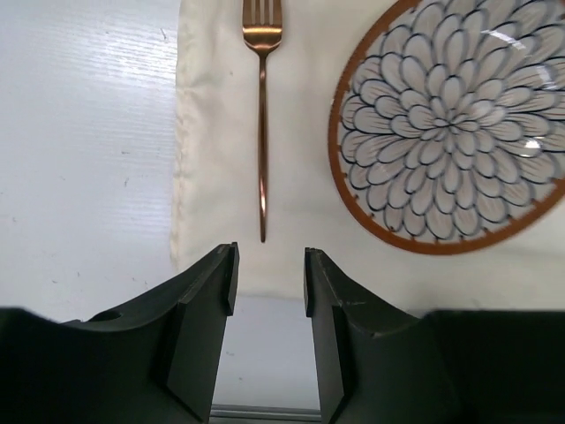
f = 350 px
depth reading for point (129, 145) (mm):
279
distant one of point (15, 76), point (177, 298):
point (15, 76)
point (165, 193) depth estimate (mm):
297
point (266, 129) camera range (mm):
275
